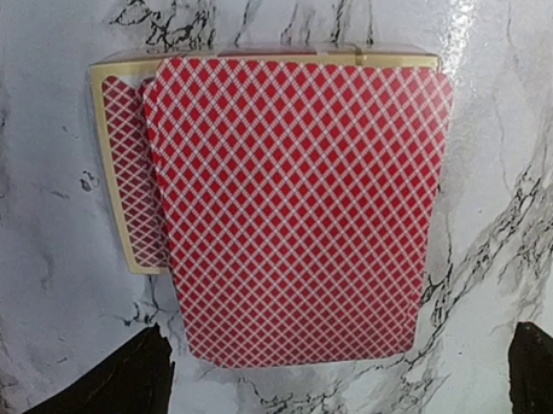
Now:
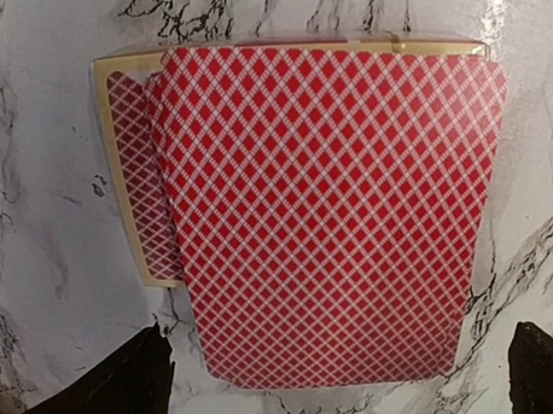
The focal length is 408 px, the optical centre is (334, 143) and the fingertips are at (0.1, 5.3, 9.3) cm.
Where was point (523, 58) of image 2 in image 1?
[475, 67]
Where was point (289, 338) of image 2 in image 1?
[264, 317]
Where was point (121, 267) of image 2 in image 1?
[105, 258]
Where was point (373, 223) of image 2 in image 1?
[338, 211]
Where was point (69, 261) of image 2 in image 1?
[55, 253]
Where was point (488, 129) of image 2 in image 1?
[437, 131]
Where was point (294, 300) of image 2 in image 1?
[269, 282]
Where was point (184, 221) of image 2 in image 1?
[172, 209]
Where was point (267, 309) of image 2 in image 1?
[245, 290]
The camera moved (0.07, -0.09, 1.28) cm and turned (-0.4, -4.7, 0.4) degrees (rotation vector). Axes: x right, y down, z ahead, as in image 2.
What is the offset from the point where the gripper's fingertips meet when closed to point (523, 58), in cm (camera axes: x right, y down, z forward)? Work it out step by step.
Same point in image 1: (475, 67)
Lens distortion: too large to triangulate
Depth by eye: about 10.5 cm
Right of the camera: about 5.3 cm
Down from the camera: about -2.4 cm
From the fingertips = (right, down, depth) - fingertips = (5.3, -2.4, 10.5) - (0.1, 5.3, 9.3) = (5.2, -7.7, 1.2) cm
If I closed now, would that point be between the fingertips? no
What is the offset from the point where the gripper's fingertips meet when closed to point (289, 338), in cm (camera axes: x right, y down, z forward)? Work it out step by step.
Same point in image 1: (264, 317)
Lens distortion: significant, but it mostly cancels in the depth
Corrected for the turn = (264, 317) rotated by (0.4, 4.7, -0.4) degrees = (299, 312)
Parallax in y = 312 - 338 = -26 px
Pixels from centre = 312 - 143 = 169 px
Depth = (focal length * move down - pixels from centre * move ahead) / parallax = (408 * (-0.09) - 169 * 1.28) / (-26) = (-36.72 - 216.32) / (-26) = -253.04 / (-26) = 9.7 cm
Right of the camera: about -1.2 cm
Down from the camera: about 5.1 cm
From the fingertips = (right, down, depth) - fingertips = (-1.2, 5.1, 9.7) - (0.1, 5.3, 9.3) = (-1.3, -0.2, 0.4) cm
If I closed now, would that point be between the fingertips? yes
